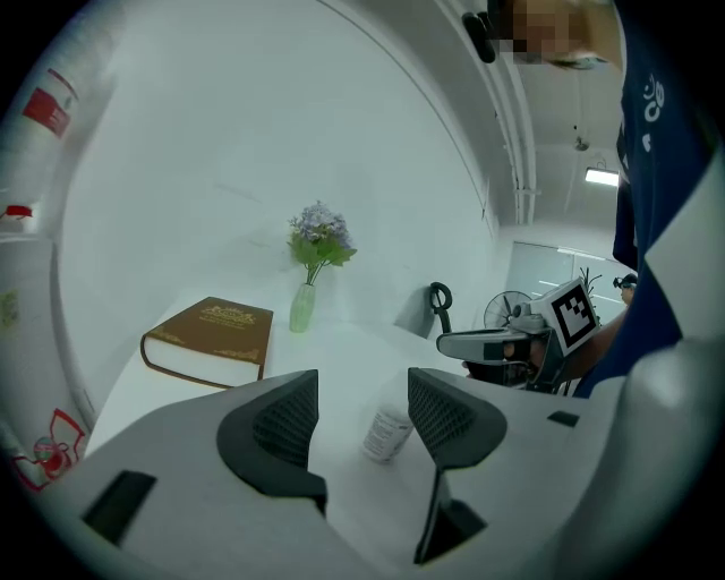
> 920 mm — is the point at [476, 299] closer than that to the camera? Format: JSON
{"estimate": false}
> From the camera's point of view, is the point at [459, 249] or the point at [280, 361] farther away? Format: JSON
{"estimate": "point at [459, 249]"}
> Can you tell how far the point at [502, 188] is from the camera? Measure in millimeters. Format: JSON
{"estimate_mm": 2196}
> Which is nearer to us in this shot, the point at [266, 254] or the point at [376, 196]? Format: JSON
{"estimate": "point at [266, 254]"}
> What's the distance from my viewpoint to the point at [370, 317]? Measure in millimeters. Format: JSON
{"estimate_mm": 783}
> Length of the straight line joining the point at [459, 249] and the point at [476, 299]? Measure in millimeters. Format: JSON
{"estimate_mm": 1180}
